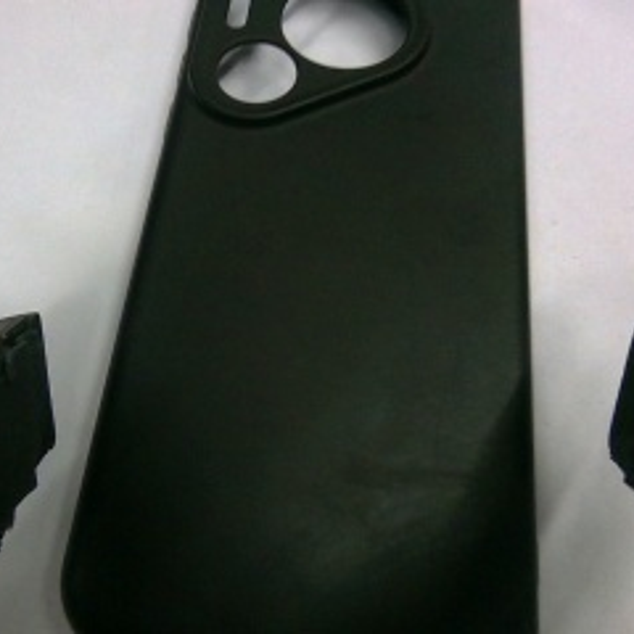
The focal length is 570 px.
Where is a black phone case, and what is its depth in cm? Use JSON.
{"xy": [307, 503], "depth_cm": 9.3}
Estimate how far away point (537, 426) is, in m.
0.107
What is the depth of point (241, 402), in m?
0.098
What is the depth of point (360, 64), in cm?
13.5
